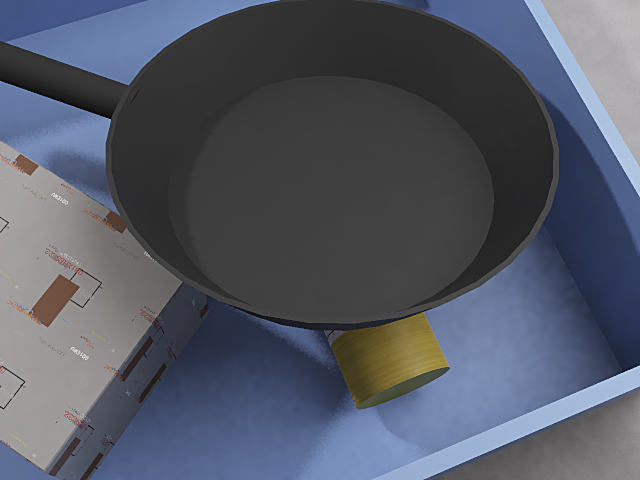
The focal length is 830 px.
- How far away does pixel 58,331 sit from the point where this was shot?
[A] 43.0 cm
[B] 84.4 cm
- A
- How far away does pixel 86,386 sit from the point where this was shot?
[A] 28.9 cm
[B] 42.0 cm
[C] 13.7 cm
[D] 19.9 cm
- B
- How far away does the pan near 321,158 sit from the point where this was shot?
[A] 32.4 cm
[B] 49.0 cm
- B
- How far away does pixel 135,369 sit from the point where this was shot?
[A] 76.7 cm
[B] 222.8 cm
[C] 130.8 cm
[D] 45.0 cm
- D
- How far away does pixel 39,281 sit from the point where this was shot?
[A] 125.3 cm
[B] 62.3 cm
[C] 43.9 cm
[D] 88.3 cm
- C
